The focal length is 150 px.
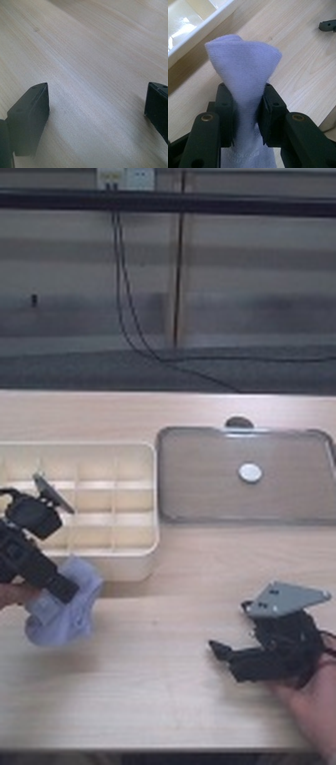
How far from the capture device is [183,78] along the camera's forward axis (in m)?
0.170

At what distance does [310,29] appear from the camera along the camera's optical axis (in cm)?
24.5

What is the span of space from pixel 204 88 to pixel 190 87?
0.017m

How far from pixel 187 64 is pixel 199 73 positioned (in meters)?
0.018

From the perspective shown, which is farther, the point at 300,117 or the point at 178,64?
the point at 178,64

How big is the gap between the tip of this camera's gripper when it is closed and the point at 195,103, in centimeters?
8.8

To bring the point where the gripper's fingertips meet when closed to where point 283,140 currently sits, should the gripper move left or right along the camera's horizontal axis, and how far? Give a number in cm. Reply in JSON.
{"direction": "right", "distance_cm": 2.4}

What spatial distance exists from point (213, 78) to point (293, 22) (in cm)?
14.4

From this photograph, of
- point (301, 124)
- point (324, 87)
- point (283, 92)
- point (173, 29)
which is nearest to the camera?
point (301, 124)

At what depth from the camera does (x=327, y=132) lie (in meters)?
0.393

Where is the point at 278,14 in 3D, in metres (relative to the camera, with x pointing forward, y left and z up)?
(0.222, -0.037, 0.099)

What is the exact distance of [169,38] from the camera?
161mm

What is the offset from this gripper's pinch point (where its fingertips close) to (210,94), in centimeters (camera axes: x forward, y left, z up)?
(7.0, 4.4, -0.5)

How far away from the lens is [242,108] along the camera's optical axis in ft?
0.293

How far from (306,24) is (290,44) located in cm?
4.3

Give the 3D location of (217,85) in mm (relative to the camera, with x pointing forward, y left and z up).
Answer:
(187, 44, -1)

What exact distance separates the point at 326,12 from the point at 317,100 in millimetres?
139

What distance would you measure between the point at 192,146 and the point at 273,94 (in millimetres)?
54

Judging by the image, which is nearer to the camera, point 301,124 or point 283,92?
point 301,124

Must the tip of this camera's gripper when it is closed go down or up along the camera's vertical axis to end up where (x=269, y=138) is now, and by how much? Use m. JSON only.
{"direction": "down", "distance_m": 0.022}

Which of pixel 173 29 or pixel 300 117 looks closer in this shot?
pixel 300 117

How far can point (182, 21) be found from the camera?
0.546ft

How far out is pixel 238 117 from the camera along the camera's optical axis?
9.1cm

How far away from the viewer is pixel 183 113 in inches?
6.72

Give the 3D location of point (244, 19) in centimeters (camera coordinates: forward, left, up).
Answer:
(20.1, 1.0, 8.5)

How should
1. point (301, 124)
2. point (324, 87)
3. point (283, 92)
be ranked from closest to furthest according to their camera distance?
1. point (301, 124)
2. point (283, 92)
3. point (324, 87)

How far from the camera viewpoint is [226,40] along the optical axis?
8.0 cm
